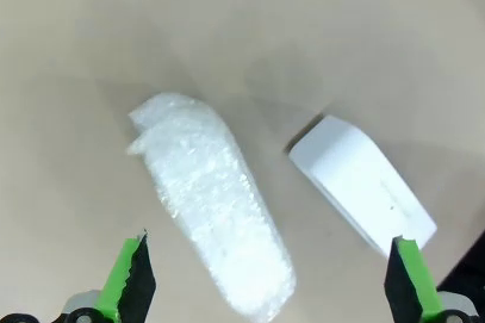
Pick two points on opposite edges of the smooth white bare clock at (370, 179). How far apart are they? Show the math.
Physical size ≈ 5.2 cm
Endpoints: (339, 210), (390, 162)
Size in pixels = √((390 - 339)² + (210 - 162)²) = 70 px
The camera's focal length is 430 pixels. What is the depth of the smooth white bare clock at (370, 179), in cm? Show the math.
Distance = focal length × physical size / size in pixels = 430 × 5.2 / 70 = 31.9 cm
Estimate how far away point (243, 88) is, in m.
0.337
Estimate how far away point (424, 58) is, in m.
0.373
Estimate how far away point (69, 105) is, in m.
0.305
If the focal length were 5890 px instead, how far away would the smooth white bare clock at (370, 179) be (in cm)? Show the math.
Distance = focal length × physical size / size in pixels = 5890 × 5.2 / 70 = 437.5 cm
